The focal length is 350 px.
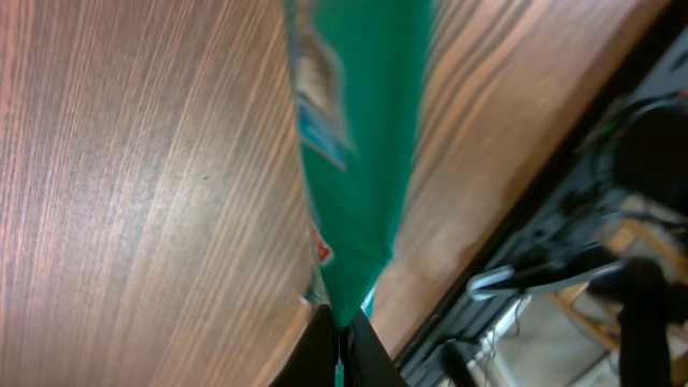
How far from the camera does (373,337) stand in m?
0.073

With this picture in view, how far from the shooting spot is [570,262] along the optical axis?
306 millimetres

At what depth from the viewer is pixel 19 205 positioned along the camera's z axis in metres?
0.234

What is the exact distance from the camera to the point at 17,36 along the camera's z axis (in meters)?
0.190

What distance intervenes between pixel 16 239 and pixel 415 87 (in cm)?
30.0

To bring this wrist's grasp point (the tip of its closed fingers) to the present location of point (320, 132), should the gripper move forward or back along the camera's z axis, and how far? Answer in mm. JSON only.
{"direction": "forward", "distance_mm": 147}

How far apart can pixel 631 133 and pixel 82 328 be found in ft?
1.463

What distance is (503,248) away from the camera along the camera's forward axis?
29.7cm

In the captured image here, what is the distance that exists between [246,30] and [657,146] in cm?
26.2

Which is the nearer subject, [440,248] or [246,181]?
[246,181]

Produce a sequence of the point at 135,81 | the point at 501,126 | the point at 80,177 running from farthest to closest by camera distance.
the point at 501,126 > the point at 80,177 > the point at 135,81

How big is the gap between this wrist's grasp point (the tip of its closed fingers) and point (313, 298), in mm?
228

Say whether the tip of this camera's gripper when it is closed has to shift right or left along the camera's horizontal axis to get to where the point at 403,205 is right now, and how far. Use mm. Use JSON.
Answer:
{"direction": "right", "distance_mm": 51}

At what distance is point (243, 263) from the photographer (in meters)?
0.285

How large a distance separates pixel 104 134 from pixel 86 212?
0.062 metres

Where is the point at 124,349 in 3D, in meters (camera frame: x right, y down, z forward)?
(-0.195, 0.142, 0.310)

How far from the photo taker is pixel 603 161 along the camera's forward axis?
0.251 metres

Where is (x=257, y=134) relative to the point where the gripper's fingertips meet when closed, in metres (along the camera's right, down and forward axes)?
(-0.056, -0.074, 0.141)

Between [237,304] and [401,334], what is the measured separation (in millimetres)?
170

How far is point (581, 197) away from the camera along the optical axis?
0.270 meters

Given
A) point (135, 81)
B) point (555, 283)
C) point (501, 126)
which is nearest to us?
point (135, 81)

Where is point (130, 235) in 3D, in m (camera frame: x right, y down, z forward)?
(-0.156, 0.032, 0.257)

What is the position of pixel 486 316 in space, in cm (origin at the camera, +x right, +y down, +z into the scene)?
(14.1, 12.0, 33.5)

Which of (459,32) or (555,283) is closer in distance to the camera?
(459,32)

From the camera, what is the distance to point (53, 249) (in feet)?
0.831

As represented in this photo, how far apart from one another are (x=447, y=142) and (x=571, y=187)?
0.335 feet

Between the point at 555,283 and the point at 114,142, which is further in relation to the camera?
the point at 555,283
